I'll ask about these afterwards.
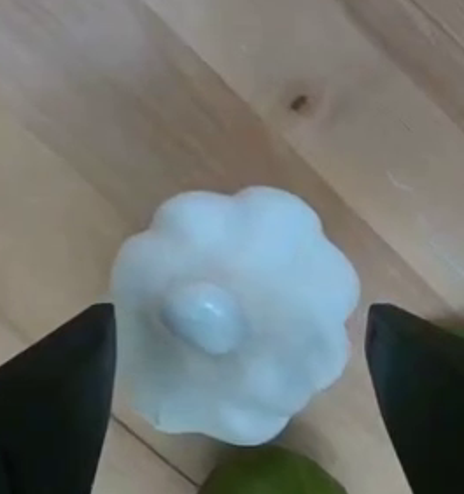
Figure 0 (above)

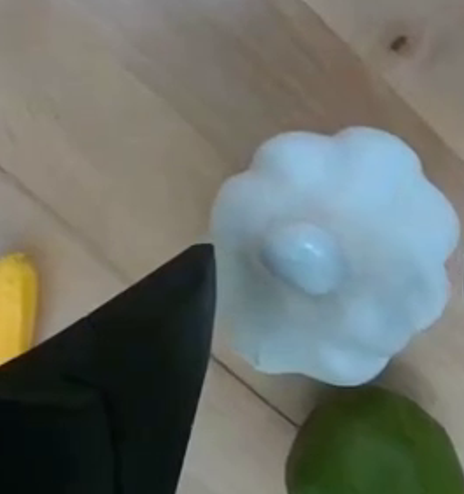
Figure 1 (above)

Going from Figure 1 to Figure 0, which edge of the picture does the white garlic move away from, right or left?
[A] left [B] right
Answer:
[B] right
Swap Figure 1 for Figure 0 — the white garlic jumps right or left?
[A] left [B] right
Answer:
[A] left
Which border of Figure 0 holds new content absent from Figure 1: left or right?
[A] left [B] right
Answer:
[B] right
